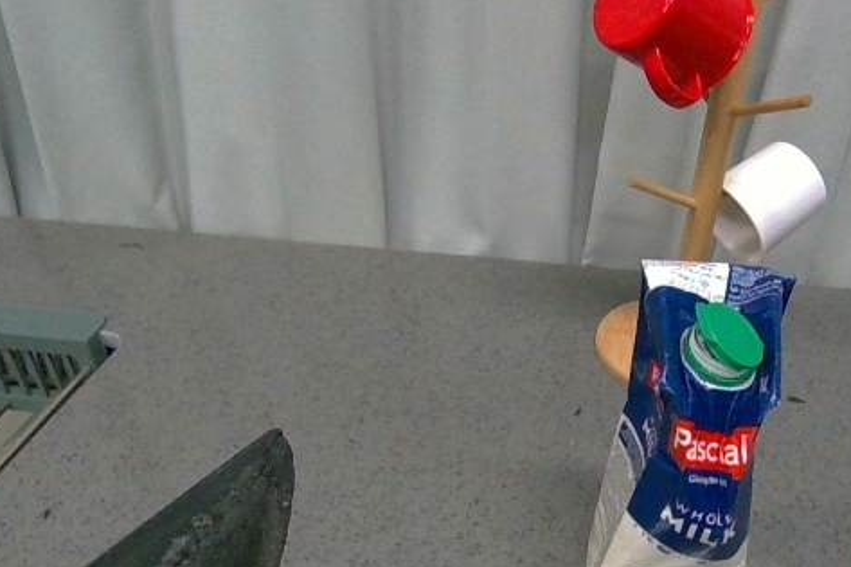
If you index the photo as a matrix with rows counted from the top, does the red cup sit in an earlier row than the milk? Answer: Yes
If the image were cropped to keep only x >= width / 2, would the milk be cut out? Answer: No
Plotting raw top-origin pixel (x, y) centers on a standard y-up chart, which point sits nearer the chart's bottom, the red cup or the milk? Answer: The red cup
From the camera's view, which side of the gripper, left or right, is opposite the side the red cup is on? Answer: Left
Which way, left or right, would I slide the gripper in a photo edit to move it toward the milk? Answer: Right
